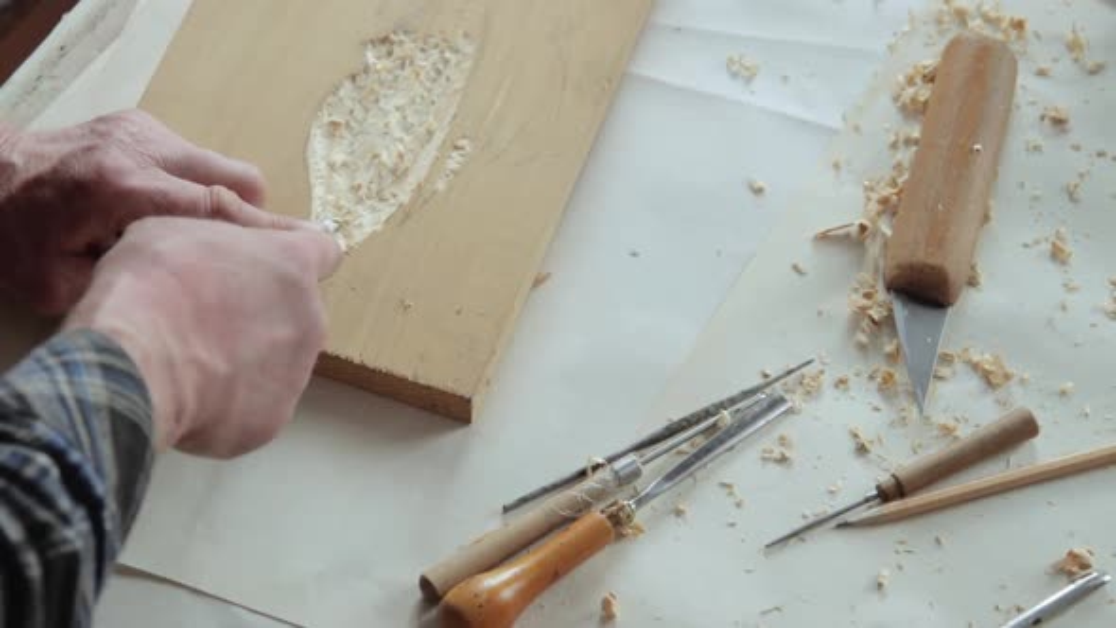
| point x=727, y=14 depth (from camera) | 98.7 cm |
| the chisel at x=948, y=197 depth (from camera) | 86.7 cm |
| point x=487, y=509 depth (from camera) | 80.5 cm |
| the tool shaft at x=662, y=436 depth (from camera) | 81.9 cm |
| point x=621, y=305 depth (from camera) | 87.0 cm |
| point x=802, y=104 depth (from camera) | 94.6 cm |
